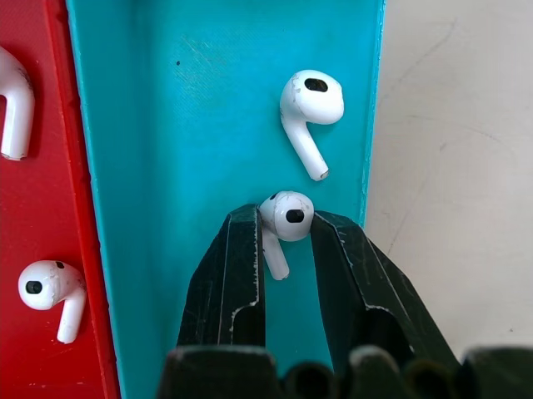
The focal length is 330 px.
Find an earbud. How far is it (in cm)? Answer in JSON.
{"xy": [48, 283], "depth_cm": 9.9}
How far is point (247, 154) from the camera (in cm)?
10.3
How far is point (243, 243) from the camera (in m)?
0.075
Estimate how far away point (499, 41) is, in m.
0.097
